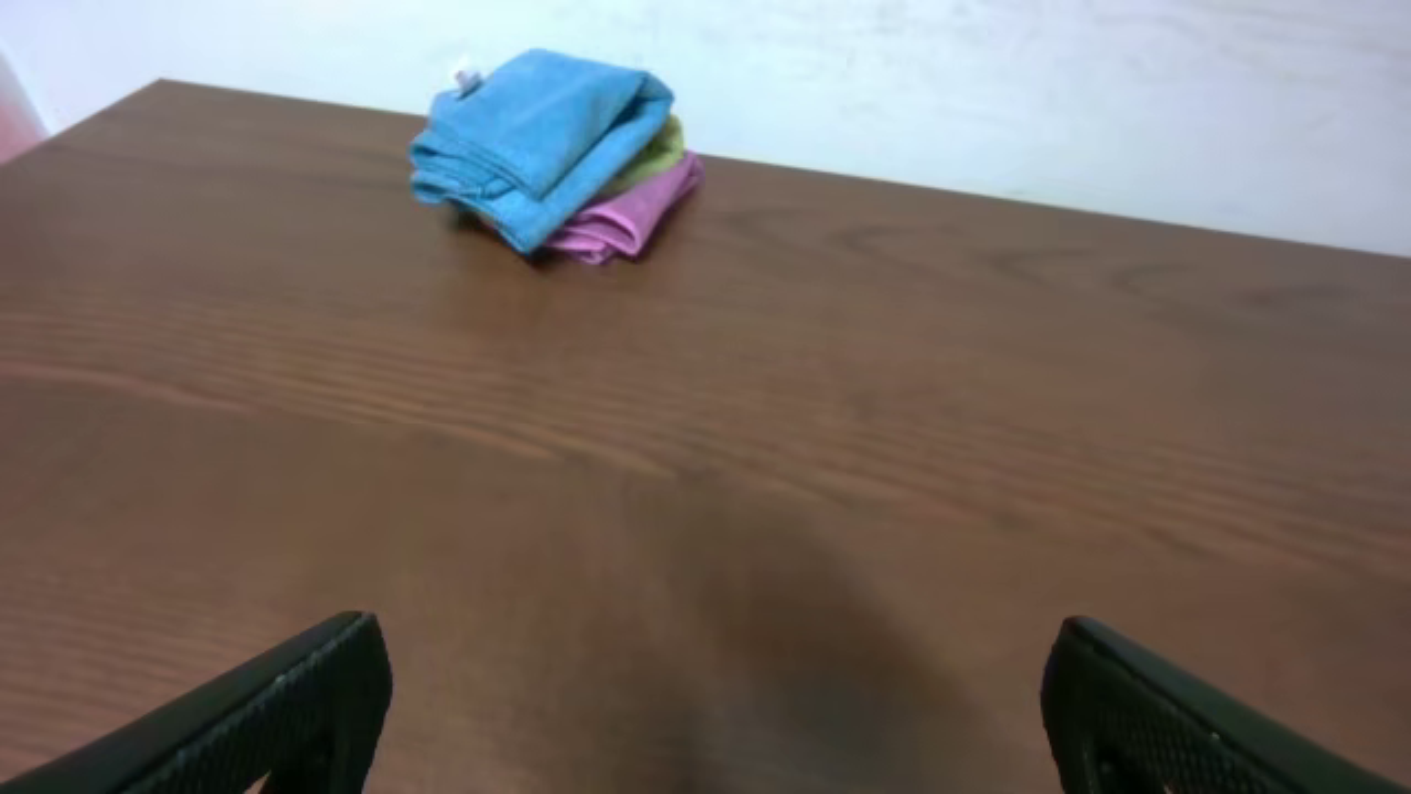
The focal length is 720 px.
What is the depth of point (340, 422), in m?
0.37
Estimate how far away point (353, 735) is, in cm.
8.8
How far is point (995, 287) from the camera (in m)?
0.51
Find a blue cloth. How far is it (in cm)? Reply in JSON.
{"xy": [525, 142], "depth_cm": 43.2}
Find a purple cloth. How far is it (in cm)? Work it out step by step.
Location: (605, 232)
Opposite edges: (618, 195), (644, 243)
Size in pixels = √((644 − 618)² + (243 − 195)²) = 55 px
Physical size ≈ 3.8 cm
Distance from the camera = focal length × physical size / size in pixels = 720 × 3.8 / 55 = 49.7 cm
